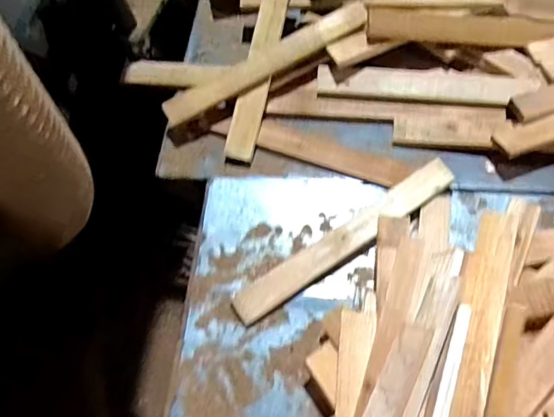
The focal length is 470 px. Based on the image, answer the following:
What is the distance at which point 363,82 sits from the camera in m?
0.84

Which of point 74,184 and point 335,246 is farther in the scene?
point 335,246

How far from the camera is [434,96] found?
0.82m

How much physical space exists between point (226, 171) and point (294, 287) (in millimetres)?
239

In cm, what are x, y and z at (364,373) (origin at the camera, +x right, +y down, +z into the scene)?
(11.2, 20.8, 57.8)

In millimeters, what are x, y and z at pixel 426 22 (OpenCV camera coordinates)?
(280, -346, 851)

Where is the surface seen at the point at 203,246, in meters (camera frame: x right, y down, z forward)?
(-0.116, 0.063, 0.785)

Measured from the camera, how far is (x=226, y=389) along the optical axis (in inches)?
27.36

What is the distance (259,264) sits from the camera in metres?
0.77

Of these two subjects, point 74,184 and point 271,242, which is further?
point 271,242

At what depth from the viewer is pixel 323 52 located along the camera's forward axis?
85.4 centimetres

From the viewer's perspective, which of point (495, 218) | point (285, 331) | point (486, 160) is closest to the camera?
point (495, 218)

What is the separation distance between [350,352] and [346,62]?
507 mm

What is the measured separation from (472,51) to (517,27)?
125mm

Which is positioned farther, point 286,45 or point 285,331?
point 286,45

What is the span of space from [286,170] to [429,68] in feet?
1.08

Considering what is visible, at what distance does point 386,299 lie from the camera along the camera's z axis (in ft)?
2.04

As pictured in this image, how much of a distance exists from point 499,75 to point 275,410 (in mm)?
703

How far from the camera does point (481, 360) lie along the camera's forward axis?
0.53 metres

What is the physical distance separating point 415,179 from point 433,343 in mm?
326

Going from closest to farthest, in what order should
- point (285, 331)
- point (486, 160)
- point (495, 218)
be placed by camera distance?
point (495, 218)
point (285, 331)
point (486, 160)

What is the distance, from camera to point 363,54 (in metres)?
0.84

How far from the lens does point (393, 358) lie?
53.3cm
